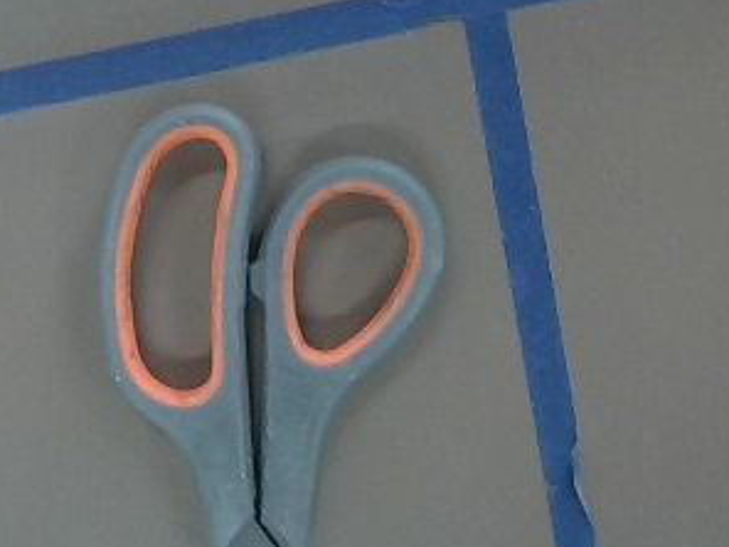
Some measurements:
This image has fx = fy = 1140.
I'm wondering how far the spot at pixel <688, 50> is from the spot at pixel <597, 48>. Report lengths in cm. 2.1 centimetres
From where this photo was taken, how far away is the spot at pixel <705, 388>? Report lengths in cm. 28.1 centimetres
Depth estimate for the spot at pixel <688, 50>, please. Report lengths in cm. 27.7 centimetres
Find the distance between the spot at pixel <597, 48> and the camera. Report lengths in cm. 27.5 centimetres
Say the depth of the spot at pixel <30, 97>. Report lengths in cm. 26.4 centimetres
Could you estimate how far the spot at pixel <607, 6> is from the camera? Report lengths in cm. 27.5 centimetres
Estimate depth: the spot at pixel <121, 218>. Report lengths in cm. 26.5 centimetres
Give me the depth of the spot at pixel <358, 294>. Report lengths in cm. 27.3 centimetres
